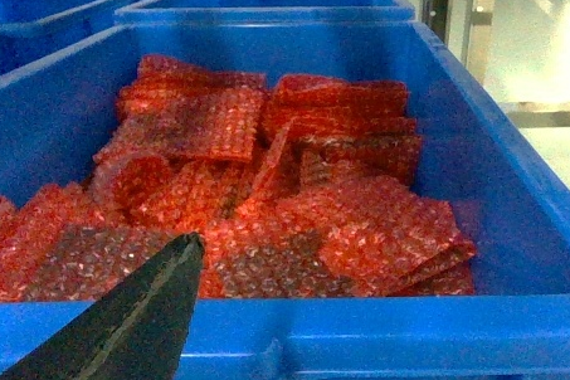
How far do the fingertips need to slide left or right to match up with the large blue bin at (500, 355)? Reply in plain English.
The lateral shift required before the jaws line up with the large blue bin at (500, 355) is 3.1 cm right.
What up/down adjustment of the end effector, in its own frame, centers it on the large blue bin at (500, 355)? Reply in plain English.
The gripper's vertical error to the large blue bin at (500, 355), expressed in its own frame, is 5.5 cm down.
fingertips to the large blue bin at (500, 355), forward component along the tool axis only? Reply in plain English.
Depth-wise, along the approach, the large blue bin at (500, 355) lies in front of the fingers by 1.6 cm.
